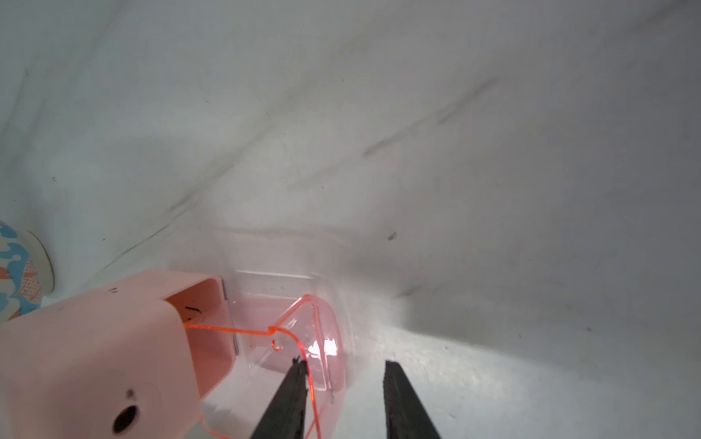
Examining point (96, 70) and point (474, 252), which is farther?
point (96, 70)

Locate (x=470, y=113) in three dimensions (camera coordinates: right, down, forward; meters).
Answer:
(0.038, -0.031, 0.086)

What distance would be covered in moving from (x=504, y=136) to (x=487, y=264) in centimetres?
3.9

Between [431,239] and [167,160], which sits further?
[167,160]

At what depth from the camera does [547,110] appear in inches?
3.11

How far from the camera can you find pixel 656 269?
7.7 centimetres

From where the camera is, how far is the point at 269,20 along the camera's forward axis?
0.105 metres

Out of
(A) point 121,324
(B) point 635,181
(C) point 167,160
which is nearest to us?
(B) point 635,181

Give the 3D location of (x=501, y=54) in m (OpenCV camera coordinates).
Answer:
(0.044, -0.045, 0.081)

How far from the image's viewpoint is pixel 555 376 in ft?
0.302

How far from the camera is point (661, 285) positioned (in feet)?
0.252

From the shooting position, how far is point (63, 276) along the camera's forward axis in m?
0.214

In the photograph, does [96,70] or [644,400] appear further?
[96,70]

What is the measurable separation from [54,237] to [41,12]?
5.69 inches

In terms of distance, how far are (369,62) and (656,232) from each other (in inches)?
3.79

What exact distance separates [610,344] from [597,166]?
2.04 inches

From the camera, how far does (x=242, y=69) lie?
0.372 ft

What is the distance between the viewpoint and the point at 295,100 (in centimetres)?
10.7

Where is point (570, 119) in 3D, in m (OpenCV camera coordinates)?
(0.062, -0.026, 0.077)

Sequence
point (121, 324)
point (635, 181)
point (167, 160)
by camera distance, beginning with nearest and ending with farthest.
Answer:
point (635, 181) → point (121, 324) → point (167, 160)

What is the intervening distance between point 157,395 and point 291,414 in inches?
2.62

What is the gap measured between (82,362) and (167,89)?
0.367 ft

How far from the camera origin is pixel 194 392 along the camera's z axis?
113 millimetres
